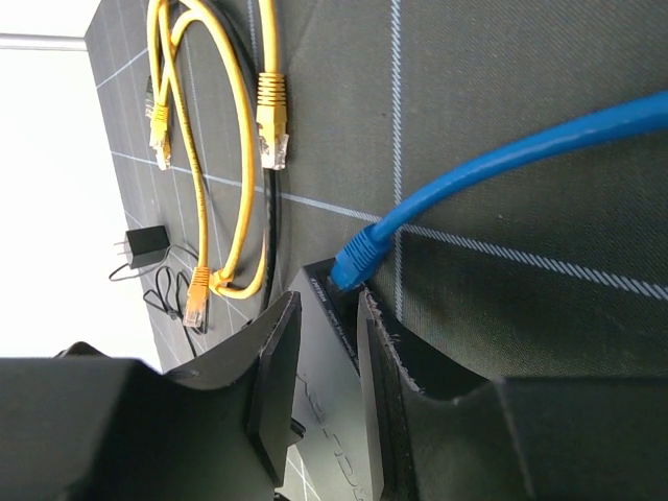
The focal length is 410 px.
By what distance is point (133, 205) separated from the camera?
2.177ft

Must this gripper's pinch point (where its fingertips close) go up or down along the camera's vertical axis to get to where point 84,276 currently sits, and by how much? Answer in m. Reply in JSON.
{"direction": "down", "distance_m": 0.033}

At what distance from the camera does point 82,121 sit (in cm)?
74.3

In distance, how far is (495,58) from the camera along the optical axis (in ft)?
0.347

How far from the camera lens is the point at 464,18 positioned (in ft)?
0.361

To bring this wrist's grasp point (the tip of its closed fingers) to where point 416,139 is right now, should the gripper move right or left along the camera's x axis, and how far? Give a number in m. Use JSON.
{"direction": "right", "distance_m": 0.030}

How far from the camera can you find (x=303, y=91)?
7.16 inches

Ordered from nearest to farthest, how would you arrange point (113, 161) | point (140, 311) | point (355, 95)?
point (355, 95)
point (113, 161)
point (140, 311)

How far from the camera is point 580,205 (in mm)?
97

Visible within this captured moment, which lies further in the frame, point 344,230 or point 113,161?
point 113,161

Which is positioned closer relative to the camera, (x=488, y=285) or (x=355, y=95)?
(x=488, y=285)

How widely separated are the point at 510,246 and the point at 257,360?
77 mm

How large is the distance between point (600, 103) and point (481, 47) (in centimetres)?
3.5

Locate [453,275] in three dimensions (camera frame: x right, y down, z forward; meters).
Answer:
(0.039, 0.008, 0.135)

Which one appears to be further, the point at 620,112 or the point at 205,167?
the point at 205,167

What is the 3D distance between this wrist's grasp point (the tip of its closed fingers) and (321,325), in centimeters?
1.9

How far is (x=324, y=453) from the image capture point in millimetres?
194

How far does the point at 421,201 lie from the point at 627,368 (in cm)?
6.9

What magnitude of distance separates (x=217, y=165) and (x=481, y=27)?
0.223 meters

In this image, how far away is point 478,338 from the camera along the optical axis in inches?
5.22

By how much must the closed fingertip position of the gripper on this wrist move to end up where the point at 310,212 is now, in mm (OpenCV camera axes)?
(-9, -36, 52)

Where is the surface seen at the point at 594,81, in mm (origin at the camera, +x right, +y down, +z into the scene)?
(57, -37, 89)

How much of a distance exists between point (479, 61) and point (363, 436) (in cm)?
13.6

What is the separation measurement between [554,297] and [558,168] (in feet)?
0.112

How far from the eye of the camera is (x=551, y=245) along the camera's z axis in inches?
4.15

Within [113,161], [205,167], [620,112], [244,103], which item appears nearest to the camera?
[620,112]

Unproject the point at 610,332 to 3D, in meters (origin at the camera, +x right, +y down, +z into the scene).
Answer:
(0.067, 0.020, 0.098)
